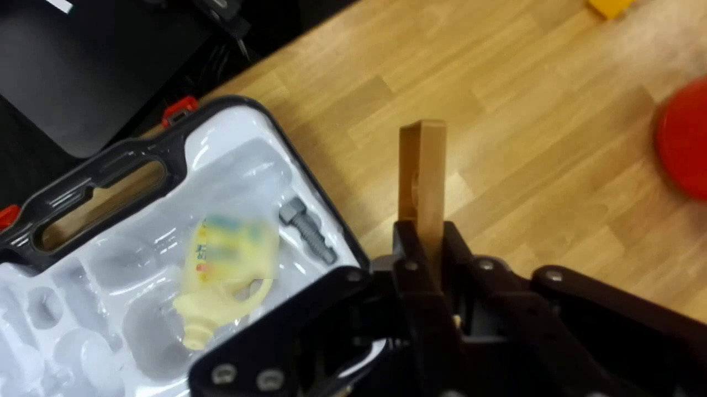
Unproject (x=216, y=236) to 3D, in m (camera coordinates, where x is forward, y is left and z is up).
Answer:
(0.283, 0.096, -0.025)

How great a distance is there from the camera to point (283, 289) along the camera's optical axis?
293mm

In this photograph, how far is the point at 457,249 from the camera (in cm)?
14.4

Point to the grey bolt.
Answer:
(306, 229)

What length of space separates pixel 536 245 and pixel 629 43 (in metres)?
0.208

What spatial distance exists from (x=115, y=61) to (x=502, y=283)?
0.370 metres

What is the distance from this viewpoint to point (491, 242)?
0.352 meters

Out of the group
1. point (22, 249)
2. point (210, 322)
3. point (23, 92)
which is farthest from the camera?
point (23, 92)

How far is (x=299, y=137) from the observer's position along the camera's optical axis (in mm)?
354

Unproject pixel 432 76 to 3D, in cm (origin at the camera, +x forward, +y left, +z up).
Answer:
(36.4, -7.1, 11.2)

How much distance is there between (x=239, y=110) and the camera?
0.300 meters

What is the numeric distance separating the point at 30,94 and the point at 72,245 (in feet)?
0.510

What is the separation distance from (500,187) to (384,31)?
175 millimetres

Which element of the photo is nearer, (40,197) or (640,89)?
(40,197)

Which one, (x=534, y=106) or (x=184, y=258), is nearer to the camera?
(x=184, y=258)

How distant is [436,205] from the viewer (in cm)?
16.0

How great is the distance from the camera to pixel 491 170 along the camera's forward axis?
35.8 centimetres

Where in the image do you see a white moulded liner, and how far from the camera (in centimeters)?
[154,242], 28.8 centimeters

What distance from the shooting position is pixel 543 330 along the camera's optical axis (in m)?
0.091
